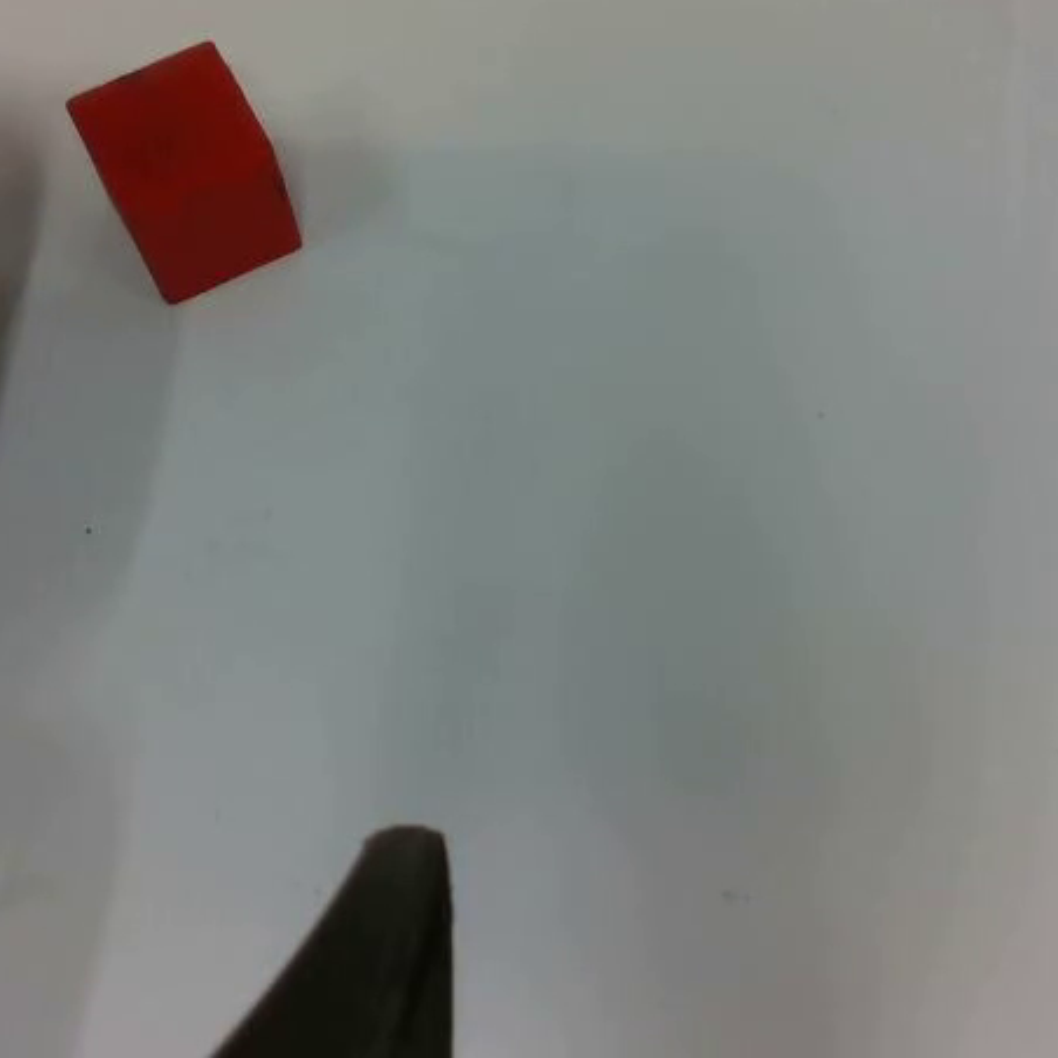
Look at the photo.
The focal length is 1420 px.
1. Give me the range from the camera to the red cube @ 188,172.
around 42.2 centimetres
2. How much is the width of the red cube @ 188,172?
around 4.9 centimetres
